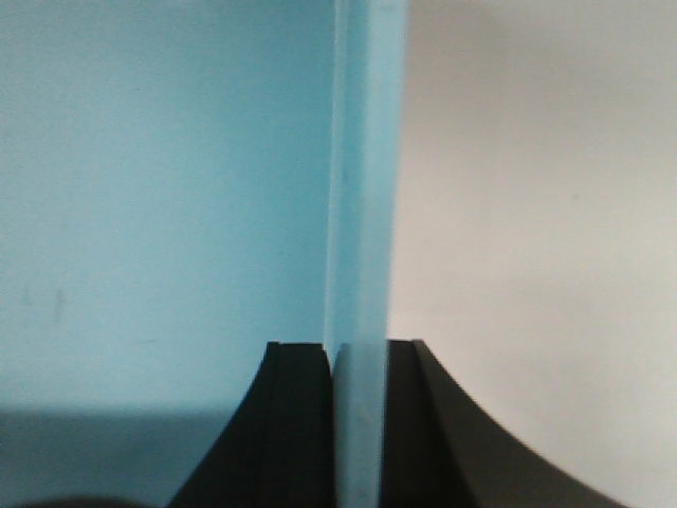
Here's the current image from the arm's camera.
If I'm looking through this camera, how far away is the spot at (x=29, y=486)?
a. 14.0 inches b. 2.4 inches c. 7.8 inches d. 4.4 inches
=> c
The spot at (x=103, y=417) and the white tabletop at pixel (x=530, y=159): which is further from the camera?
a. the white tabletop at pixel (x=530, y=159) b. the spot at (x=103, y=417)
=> a
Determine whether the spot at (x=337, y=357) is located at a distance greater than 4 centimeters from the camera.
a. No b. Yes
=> b
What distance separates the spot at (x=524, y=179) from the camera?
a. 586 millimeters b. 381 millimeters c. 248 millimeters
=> c
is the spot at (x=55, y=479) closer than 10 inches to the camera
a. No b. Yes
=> b
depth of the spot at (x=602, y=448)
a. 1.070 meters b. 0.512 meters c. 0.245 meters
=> c
